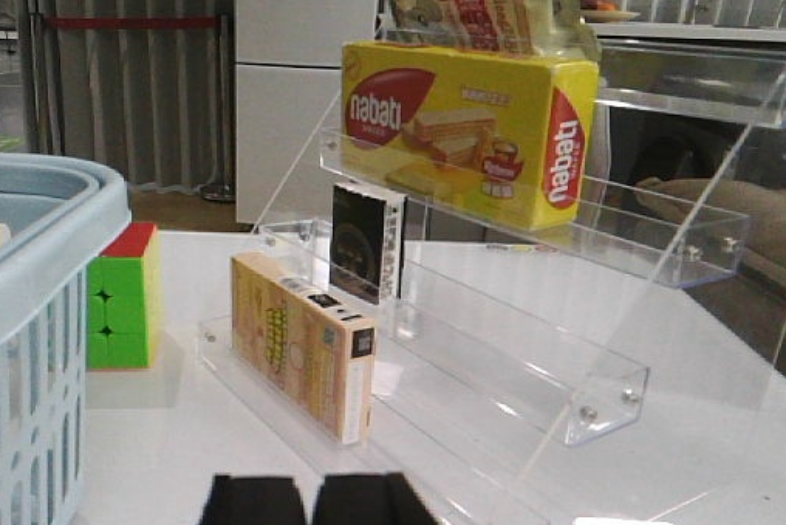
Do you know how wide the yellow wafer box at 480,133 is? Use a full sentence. The width of the yellow wafer box at 480,133 is 3.6 inches.
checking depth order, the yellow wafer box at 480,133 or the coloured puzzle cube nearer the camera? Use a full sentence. Between the coloured puzzle cube and the yellow wafer box at 480,133, the nearer to the camera turns out to be the yellow wafer box.
